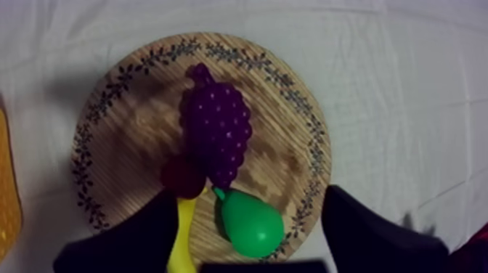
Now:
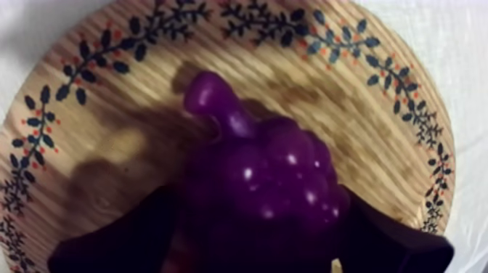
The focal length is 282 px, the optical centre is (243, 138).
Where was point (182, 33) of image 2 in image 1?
[190, 53]
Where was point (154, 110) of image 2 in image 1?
[175, 82]
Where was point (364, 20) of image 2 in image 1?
[263, 53]
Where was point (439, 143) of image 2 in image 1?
[312, 114]
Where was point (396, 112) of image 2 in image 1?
[281, 94]
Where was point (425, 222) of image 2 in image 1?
[312, 163]
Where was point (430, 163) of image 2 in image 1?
[307, 125]
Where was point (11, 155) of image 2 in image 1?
[103, 91]
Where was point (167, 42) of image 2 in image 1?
[184, 56]
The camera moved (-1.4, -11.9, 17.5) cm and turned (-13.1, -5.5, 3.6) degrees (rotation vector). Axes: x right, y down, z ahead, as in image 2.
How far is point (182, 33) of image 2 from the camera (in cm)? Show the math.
Same point in image 1: (190, 53)
Lens distortion: too large to triangulate
Depth by eye ≈ 11.5 cm
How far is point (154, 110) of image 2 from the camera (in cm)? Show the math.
Same point in image 1: (175, 82)
Lens distortion: small
With the camera's turn undone = (175, 82) rotated by (13.1, 5.5, -3.6) degrees = (194, 16)
Parallax in y = 16 − 110 = -94 px
Pixels from centre = 16 − 138 = -122 px
Depth = (focal length × move down − pixels from centre × move ahead) / parallax = (282 × (-11.9) − (-122) × 17.5) / (-94) = (-3355.8 − (-2135)) / (-94) = -1220.8 / (-94) = 13.0 cm
